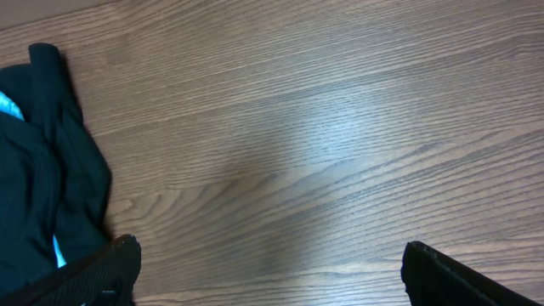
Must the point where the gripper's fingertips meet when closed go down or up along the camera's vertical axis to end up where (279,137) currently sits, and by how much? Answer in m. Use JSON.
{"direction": "up", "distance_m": 0.053}

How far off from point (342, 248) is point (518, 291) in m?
0.196

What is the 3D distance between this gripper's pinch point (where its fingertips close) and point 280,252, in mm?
248

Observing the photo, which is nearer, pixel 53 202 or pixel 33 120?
pixel 53 202

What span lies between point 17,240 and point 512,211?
1.820 ft

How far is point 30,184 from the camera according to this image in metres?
0.311

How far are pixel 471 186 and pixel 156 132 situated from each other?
37.9 centimetres

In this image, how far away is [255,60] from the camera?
337mm

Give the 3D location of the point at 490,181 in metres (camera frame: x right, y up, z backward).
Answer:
(0.247, -0.031, -0.309)

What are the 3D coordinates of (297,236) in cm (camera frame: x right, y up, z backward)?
(2.8, -9.8, -32.7)

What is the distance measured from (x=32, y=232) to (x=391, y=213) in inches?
15.67

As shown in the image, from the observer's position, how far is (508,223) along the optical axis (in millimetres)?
307

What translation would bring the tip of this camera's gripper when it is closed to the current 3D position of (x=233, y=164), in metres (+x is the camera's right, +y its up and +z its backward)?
(-0.047, 0.021, -0.241)

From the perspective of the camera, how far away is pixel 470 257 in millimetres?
310

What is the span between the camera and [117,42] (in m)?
0.353

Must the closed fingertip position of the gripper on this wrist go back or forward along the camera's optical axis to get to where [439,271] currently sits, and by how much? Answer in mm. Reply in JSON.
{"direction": "back", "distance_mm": 20}

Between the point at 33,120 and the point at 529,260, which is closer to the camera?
the point at 529,260

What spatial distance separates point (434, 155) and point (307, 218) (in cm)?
16.4

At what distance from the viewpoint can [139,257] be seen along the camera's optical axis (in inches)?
3.84

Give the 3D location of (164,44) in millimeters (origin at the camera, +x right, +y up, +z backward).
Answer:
(-138, 138, -348)

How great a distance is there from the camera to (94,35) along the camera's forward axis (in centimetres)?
35.6

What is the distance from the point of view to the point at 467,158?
31.2cm

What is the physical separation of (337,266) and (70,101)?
1.256 feet

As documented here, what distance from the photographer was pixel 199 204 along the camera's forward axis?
0.339 meters
